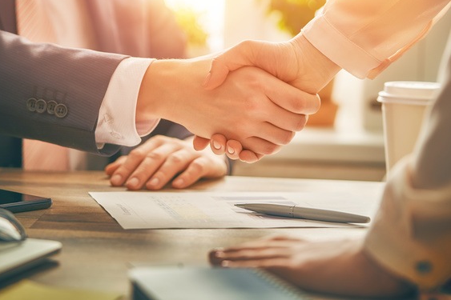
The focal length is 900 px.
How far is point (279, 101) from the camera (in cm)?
114.5
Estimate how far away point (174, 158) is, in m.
1.185
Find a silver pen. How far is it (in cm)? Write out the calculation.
Position in the image: (304, 213)
Opposite edges: (235, 205), (369, 219)
Size in pixels = √((369 − 235)² + (219 − 205)²) = 135 px
Real size ≈ 14.9 cm
Depth = focal length × real size / size in pixels = 900 × 14.9 / 135 = 99.3 cm
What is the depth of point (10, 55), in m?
1.117
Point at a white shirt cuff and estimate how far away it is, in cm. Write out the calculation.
Position in the image: (123, 106)
Opposite edges: (115, 144), (133, 58)
Size in pixels = √((133 − 115)² + (144 − 58)²) = 88 px
Real size ≈ 10.8 cm
Depth = focal length × real size / size in pixels = 900 × 10.8 / 88 = 110.5 cm
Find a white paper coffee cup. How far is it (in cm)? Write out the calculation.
Position in the image: (404, 116)
Opposite edges: (387, 173), (414, 82)
Size in pixels = √((414 − 387)² + (173 − 82)²) = 95 px
Real size ≈ 11.5 cm
Depth = focal length × real size / size in pixels = 900 × 11.5 / 95 = 108.9 cm
